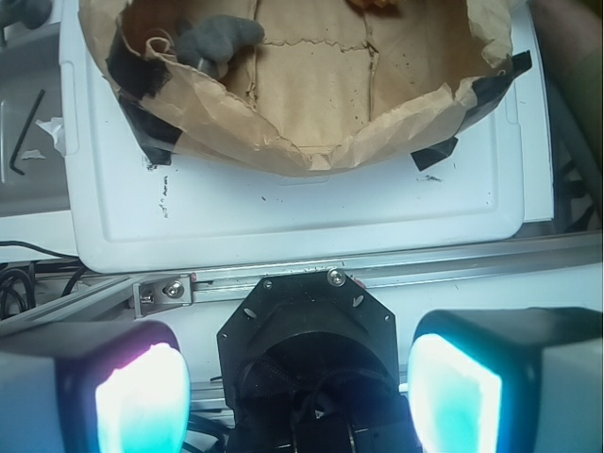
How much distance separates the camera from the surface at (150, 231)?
27 centimeters.
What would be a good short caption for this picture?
Open paper bag on a white lid, seen from a gripper
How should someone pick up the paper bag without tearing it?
Gently, supporting it from underneath
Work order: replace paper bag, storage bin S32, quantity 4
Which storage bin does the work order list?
S32
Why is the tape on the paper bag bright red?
The tape on the paper bag is actually black, not red.
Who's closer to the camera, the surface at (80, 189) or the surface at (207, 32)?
The surface at (207, 32).
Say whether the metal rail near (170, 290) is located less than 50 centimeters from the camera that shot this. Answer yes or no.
Yes.
